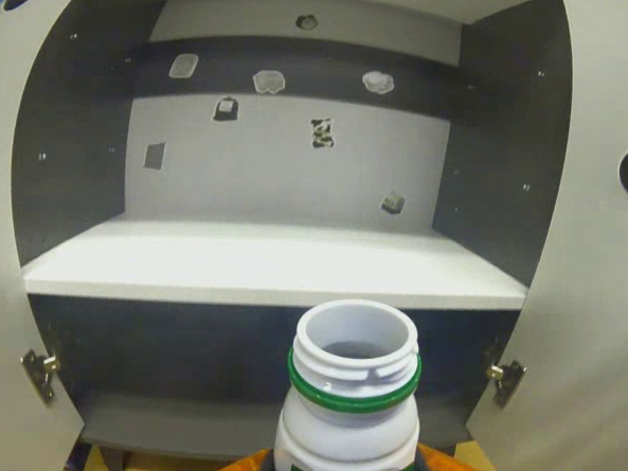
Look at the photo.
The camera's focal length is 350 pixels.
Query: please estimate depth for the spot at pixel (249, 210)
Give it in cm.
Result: 50.7 centimeters.
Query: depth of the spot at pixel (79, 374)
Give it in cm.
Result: 27.6 centimeters.
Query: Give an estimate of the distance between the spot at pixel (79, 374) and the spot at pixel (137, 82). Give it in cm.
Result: 46.1 centimeters.
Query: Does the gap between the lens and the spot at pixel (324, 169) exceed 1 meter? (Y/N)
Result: N.
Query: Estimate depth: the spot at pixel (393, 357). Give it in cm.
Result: 7.6 centimeters.
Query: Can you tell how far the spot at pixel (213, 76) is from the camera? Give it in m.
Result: 0.441 meters.
